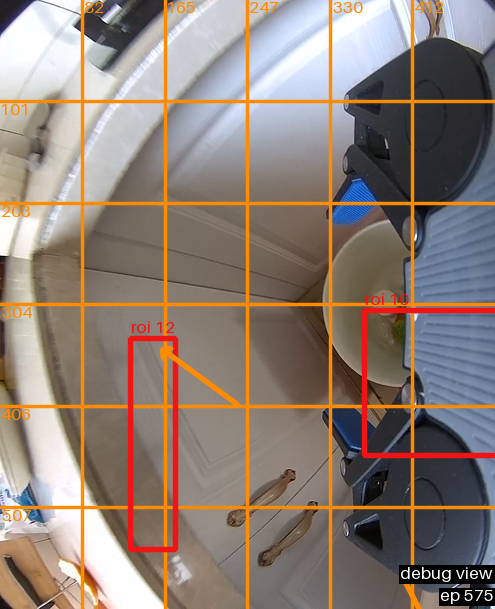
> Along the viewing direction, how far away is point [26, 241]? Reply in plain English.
The photo places point [26, 241] at a depth of 22.2 centimetres.
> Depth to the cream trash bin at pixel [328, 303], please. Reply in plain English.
The cream trash bin at pixel [328, 303] sits 42.4 centimetres from the camera.
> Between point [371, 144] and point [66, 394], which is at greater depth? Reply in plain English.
In terms of distance to the camera, between point [371, 144] and point [66, 394] the larger belongs to point [66, 394].
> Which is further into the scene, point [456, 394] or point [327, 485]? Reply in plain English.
Comparing point [456, 394] with point [327, 485], the object at greater depth is point [327, 485].
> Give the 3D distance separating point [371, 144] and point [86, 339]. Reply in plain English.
A string stretched from point [371, 144] to point [86, 339] would measure 22.6 centimetres.
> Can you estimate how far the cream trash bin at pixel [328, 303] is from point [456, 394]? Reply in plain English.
A straight line from point [456, 394] to the cream trash bin at pixel [328, 303] would be 38.9 centimetres long.
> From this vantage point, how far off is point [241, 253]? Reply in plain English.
From the look of it, point [241, 253] is 51.1 centimetres from the camera.
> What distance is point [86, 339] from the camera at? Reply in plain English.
The z-distance from the camera to point [86, 339] is 19.5 centimetres.
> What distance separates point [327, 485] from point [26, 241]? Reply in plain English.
Point [327, 485] and point [26, 241] sit about 51.9 centimetres from each other.
